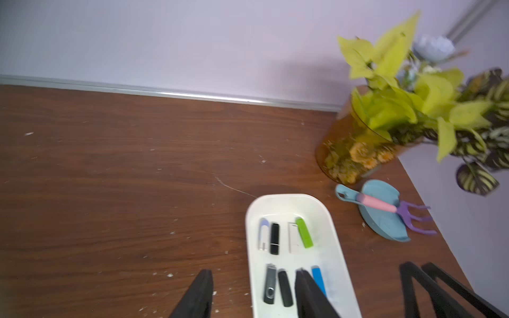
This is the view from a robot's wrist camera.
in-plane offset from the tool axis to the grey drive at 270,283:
right: 1 in, then down: 9 in
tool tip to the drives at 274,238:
11 in
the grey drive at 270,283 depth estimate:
13 in
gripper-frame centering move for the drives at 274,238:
right: 2 in, then down: 7 in
